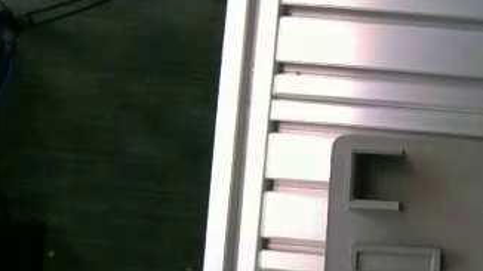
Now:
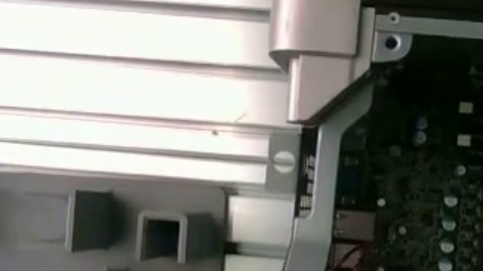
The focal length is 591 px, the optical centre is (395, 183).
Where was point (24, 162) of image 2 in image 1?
[449, 129]
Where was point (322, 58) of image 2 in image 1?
out of view
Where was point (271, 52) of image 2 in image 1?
out of view
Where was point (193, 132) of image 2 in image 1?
out of view
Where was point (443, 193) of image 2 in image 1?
out of view
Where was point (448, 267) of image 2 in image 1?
out of view
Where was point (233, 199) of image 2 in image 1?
out of view
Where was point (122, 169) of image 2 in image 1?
out of view
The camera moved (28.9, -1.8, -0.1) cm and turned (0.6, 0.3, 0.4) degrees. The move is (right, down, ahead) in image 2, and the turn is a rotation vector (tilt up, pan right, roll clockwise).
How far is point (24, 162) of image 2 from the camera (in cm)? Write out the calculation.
Same point in image 1: (449, 129)
Lens distortion: too large to triangulate
Estimated depth: about 40.1 cm
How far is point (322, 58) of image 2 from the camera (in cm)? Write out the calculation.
Same point in image 1: out of view, so can't triangulate
Estimated depth: about 23.0 cm
